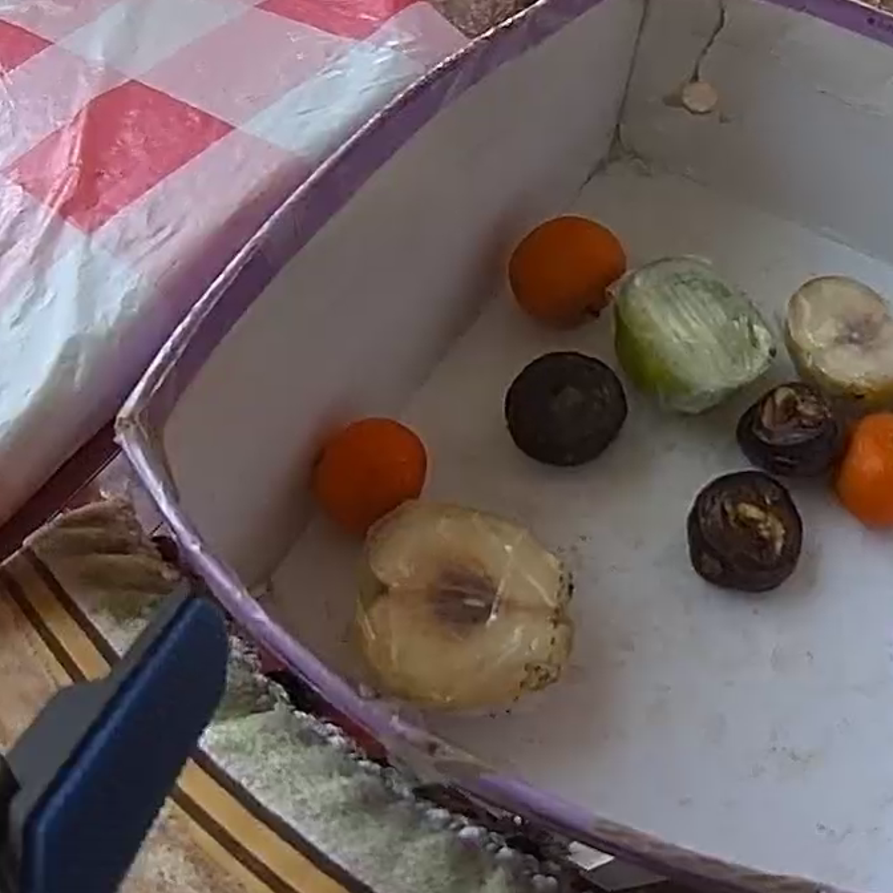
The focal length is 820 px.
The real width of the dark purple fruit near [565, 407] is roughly 4.1 cm.
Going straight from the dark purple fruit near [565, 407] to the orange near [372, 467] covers 6.9 cm.
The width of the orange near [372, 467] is 3.7 cm.
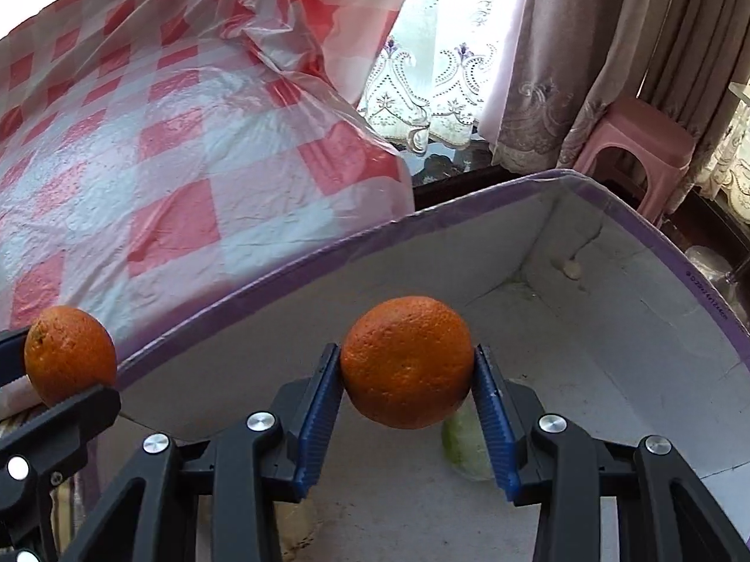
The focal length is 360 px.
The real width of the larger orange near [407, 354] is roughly 4.0 cm.
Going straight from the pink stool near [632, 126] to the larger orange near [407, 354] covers 96.2 cm.
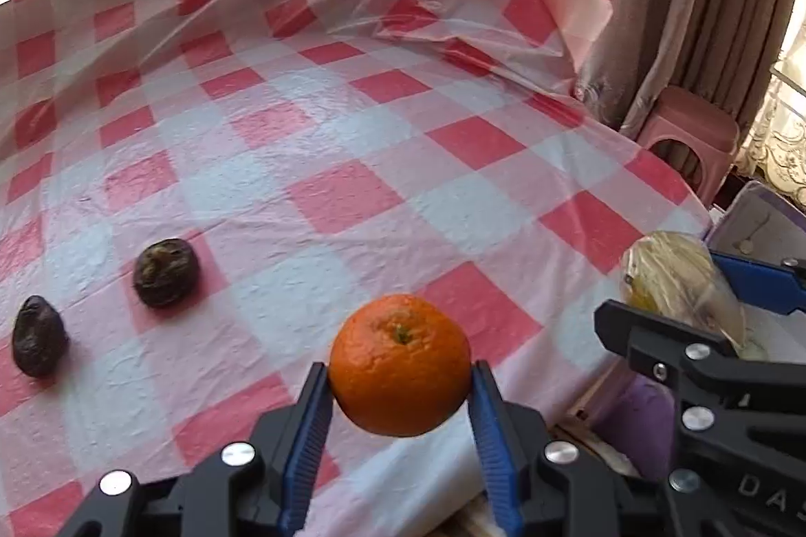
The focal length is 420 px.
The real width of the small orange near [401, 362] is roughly 3.7 cm.
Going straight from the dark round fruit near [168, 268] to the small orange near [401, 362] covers 14.4 cm.
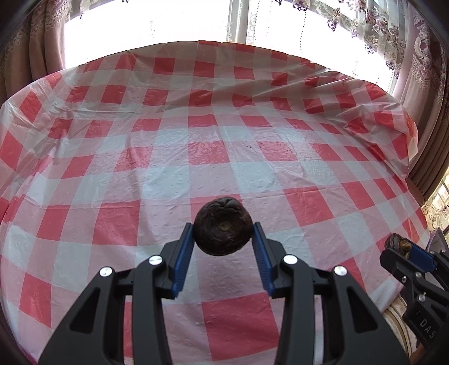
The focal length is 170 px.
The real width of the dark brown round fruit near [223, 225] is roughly 4.0 cm.
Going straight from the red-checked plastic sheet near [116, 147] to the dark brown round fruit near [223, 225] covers 24.6 cm.
